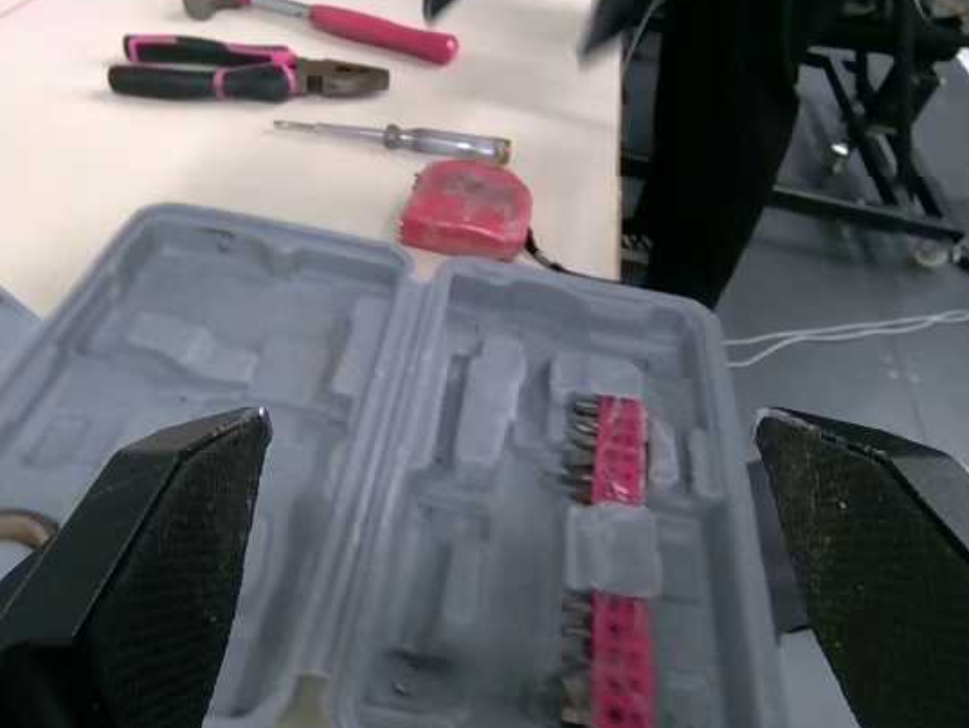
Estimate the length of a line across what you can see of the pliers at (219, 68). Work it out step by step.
Real span: about 15.0 cm
Edge pixels: (116, 65), (388, 75)
Span in the image = sqrt((388 - 116)^2 + (75 - 65)^2) = 272 px
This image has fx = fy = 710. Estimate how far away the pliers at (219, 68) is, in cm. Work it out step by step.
Distance = focal length * real span / span in the image = 710 * 15.0 / 272 = 39.2 cm
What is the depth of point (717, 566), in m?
0.223
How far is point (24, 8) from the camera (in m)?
0.446
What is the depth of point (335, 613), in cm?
18.8
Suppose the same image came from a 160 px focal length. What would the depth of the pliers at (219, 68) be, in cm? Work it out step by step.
Distance = focal length * real span / span in the image = 160 * 15.0 / 272 = 8.8 cm
